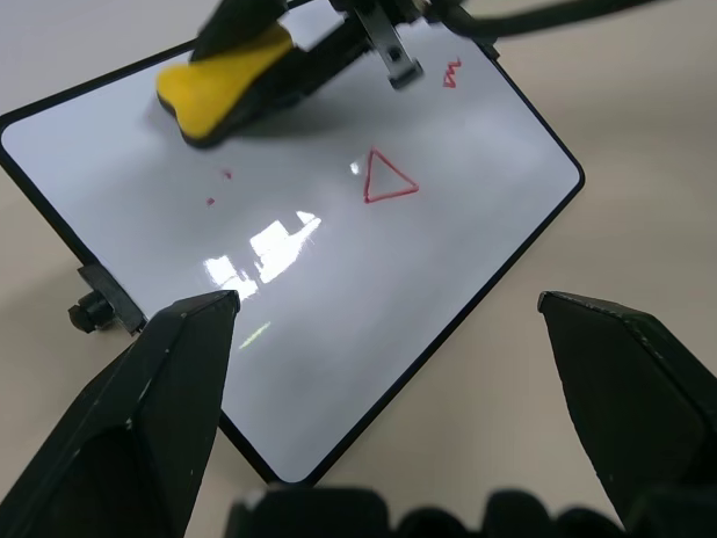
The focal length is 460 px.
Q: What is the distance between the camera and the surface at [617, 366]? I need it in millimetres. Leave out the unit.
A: 76
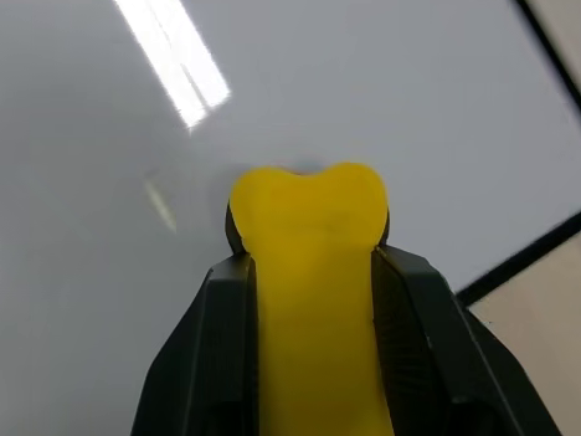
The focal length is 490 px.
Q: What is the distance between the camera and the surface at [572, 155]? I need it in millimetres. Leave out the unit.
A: 131
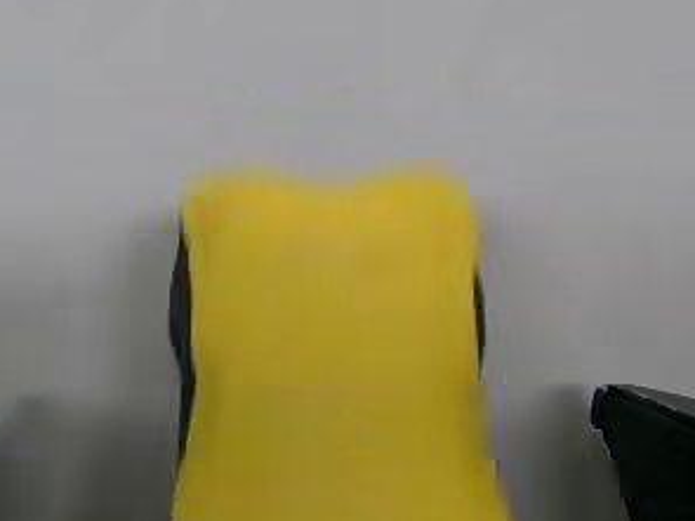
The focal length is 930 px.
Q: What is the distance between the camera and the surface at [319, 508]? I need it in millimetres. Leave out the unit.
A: 85
